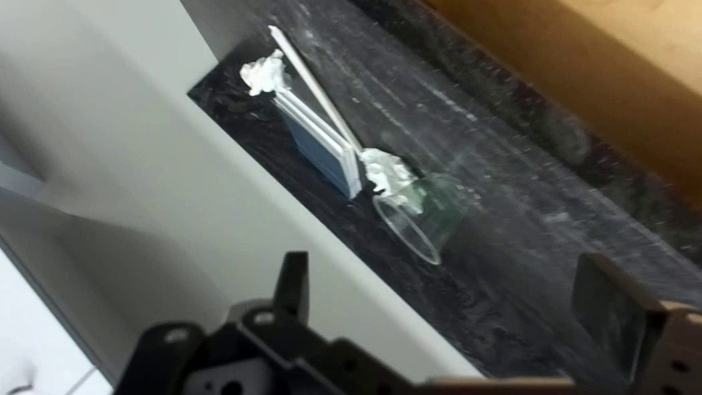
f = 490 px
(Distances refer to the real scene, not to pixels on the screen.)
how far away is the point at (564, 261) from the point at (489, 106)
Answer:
Approximately 19.5 centimeters.
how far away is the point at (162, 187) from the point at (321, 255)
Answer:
Approximately 38.0 centimeters.
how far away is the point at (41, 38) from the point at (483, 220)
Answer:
Approximately 119.4 centimeters.
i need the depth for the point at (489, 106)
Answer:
Estimated at 36.8 centimeters.
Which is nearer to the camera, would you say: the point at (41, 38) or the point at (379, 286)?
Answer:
The point at (379, 286) is nearer.
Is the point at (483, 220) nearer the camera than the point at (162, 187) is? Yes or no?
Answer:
yes
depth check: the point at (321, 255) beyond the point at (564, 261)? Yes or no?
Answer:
yes
